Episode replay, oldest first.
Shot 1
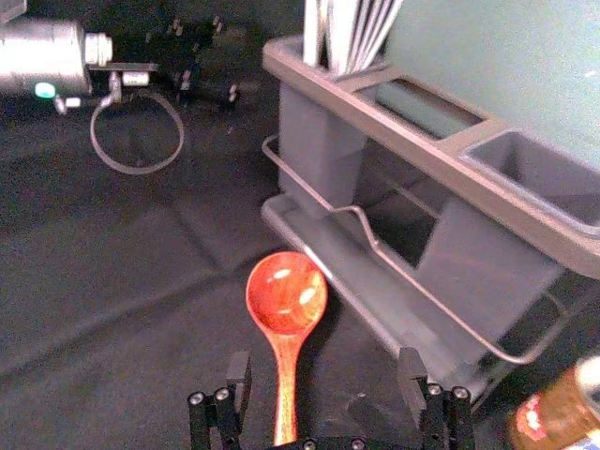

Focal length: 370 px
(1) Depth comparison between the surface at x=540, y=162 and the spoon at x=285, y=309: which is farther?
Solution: the spoon at x=285, y=309
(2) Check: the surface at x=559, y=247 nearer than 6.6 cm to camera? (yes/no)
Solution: no
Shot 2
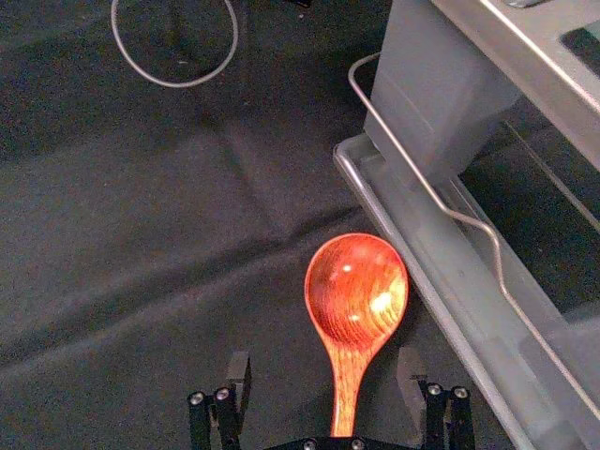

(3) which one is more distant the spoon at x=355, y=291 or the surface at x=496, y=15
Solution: the spoon at x=355, y=291
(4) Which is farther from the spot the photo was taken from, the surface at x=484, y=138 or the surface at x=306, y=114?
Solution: the surface at x=306, y=114
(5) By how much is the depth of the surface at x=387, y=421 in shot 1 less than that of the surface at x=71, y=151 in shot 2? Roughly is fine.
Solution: 5 cm
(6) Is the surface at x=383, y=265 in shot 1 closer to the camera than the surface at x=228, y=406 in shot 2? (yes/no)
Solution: no
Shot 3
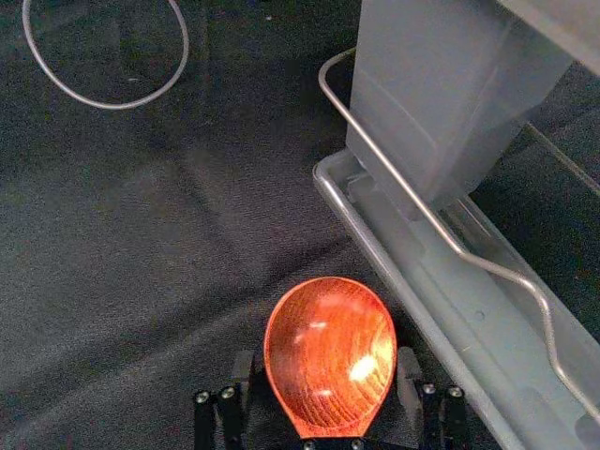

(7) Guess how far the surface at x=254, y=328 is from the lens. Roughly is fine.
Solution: 20 cm
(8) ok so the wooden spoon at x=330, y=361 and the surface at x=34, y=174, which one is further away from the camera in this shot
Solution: the surface at x=34, y=174
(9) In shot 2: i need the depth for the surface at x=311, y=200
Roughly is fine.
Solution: 27 cm
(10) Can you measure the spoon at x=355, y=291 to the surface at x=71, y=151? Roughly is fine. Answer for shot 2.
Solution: 24 cm
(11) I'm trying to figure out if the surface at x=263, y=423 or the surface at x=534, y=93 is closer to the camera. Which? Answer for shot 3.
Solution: the surface at x=534, y=93
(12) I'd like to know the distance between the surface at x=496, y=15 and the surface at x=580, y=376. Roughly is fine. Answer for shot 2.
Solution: 14 cm
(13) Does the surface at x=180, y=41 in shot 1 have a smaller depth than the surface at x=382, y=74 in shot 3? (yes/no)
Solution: no
